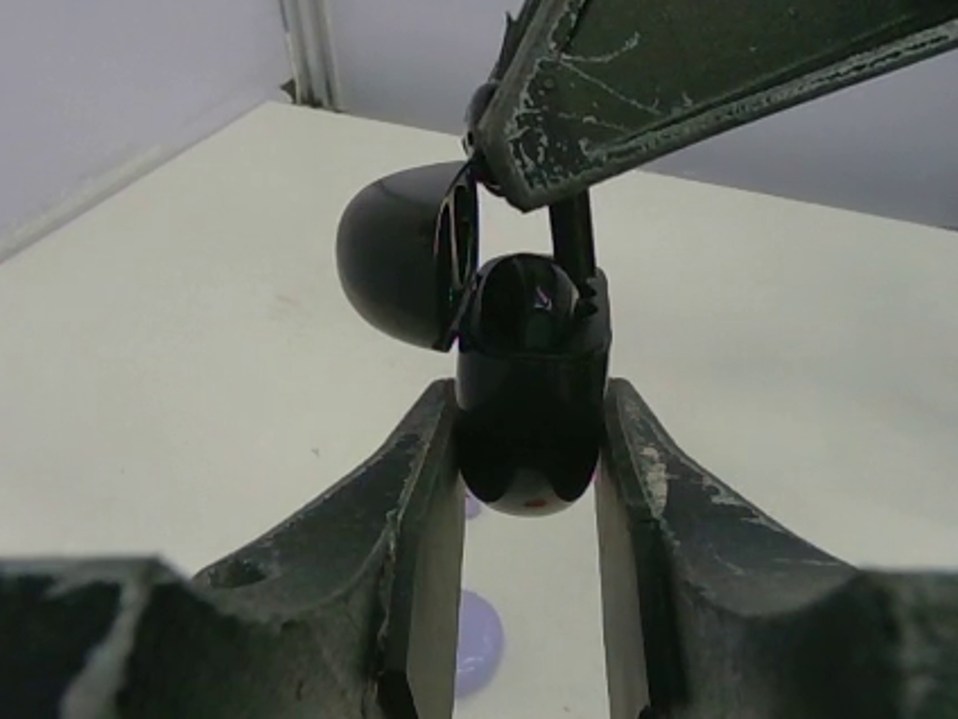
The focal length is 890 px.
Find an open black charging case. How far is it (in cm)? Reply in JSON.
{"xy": [532, 385], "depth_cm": 12.1}
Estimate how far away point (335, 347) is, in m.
0.575
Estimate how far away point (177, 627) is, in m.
0.037
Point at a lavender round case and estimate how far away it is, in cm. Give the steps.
Position in the image: (477, 638)
Opposite edges: (477, 689), (483, 597)
Size in pixels = sqrt((483 - 477)^2 + (689 - 597)^2) = 92 px
Actual size: about 3.9 cm
Depth = focal length * actual size / size in pixels = 890 * 3.9 / 92 = 37.7 cm
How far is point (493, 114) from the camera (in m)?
0.119
